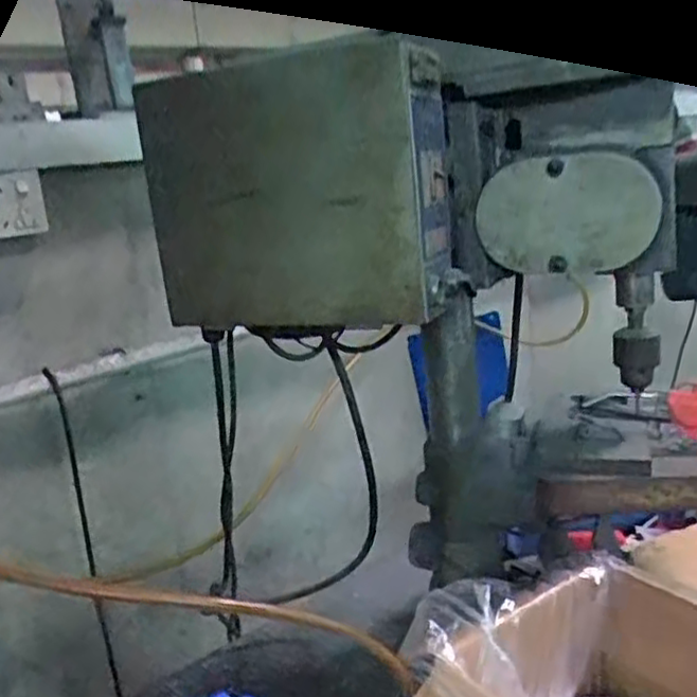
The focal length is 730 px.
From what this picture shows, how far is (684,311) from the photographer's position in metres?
1.529

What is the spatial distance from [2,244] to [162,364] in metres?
0.280

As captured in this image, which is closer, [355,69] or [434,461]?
[355,69]

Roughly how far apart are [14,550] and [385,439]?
620 mm

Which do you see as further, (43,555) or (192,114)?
(43,555)

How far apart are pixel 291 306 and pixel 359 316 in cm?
7.6

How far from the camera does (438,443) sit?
0.948 m

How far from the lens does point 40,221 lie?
99.8cm

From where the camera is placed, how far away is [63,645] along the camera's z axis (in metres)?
1.110

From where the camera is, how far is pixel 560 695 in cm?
81.3

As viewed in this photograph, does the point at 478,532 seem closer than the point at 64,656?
Yes

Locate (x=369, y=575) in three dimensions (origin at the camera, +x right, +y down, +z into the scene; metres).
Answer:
(0.038, 0.419, 1.339)

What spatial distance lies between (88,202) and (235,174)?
1.587ft

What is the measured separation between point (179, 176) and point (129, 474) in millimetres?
576

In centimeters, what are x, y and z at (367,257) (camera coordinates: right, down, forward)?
(1.8, -8.7, 69.4)

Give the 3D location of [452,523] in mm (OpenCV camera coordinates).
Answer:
(139, 234, 969)

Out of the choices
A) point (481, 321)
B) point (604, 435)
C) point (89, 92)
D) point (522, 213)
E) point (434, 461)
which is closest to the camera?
point (522, 213)

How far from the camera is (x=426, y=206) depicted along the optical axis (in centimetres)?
70.8

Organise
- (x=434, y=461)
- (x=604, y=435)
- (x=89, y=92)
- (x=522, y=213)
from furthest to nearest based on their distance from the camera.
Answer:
1. (x=89, y=92)
2. (x=434, y=461)
3. (x=604, y=435)
4. (x=522, y=213)

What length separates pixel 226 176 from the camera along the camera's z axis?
0.716 meters

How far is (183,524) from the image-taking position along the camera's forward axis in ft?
3.892

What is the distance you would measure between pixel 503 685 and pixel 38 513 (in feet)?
2.479

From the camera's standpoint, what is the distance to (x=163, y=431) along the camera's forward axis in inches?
45.05
